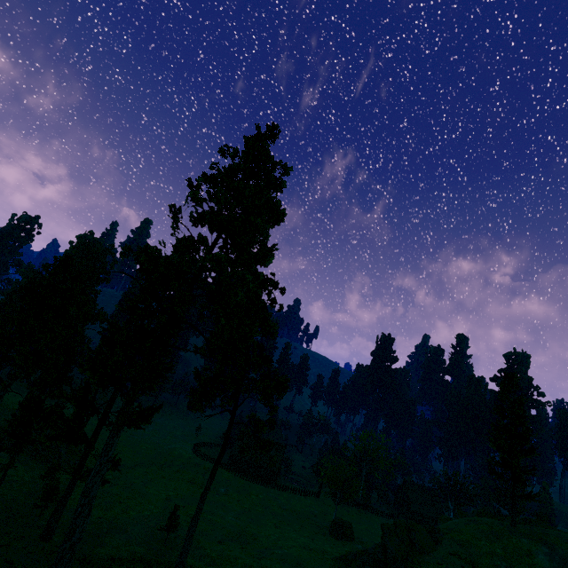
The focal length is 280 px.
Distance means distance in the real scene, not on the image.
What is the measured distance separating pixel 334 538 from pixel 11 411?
208 feet

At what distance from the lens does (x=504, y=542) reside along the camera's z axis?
2827cm

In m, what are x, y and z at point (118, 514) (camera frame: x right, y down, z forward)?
(-20.33, 28.28, 34.88)

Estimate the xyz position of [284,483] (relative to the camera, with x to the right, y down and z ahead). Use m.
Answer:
(0.11, 49.20, 70.12)

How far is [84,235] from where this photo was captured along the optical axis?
3147 inches

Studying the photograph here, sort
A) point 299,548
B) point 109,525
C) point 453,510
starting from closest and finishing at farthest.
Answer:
point 109,525 < point 299,548 < point 453,510

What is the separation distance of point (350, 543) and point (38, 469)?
46.0 meters

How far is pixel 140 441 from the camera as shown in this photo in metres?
63.3

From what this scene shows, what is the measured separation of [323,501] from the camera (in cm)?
6031

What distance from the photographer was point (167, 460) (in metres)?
55.4

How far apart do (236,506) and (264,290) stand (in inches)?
1582

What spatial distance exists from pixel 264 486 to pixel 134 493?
27814mm

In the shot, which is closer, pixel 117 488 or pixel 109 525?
pixel 109 525

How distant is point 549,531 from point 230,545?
3590 cm

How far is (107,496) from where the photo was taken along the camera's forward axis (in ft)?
126

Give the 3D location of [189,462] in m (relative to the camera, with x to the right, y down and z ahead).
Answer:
(-18.73, 35.44, 56.28)

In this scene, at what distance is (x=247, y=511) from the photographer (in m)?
47.1

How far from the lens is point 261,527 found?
41.6m

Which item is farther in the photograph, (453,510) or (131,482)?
(453,510)

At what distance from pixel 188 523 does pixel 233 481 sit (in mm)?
19487

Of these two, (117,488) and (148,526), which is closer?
(148,526)

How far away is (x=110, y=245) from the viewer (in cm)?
6166

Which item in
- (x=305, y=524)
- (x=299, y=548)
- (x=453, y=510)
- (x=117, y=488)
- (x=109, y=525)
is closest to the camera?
(x=109, y=525)
